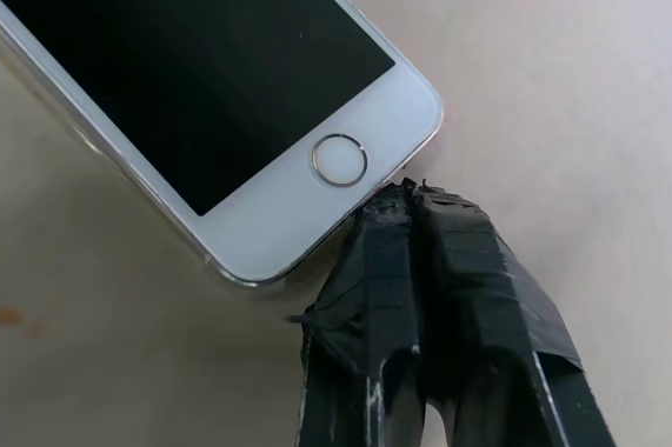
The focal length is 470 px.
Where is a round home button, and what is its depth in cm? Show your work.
Position in the image: (338, 157)
Opposite edges: (312, 160), (366, 160)
Span in pixels = 366 - 312 = 54 px
Real span ≈ 1.1 cm
Depth = focal length · real span / span in pixels = 470 · 1.1 / 54 = 9.6 cm
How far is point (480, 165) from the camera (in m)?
0.117
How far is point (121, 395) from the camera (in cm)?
7.4
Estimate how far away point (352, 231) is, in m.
0.085
